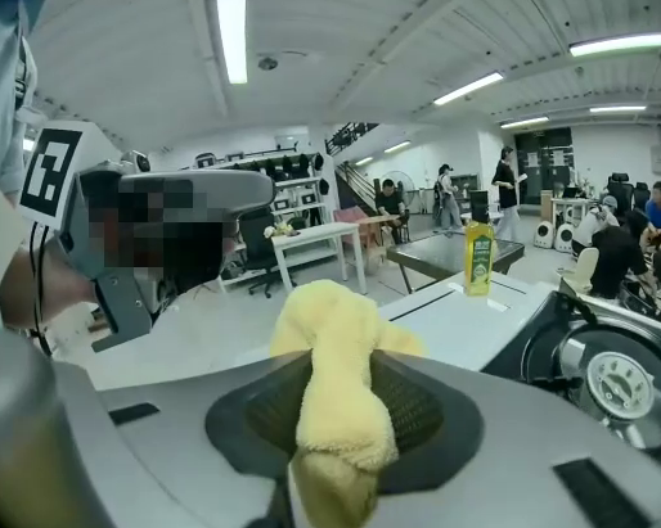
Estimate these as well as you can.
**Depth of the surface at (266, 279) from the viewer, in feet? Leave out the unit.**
8.9

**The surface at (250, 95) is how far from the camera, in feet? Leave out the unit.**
7.6

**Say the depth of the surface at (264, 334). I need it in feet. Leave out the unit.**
5.8

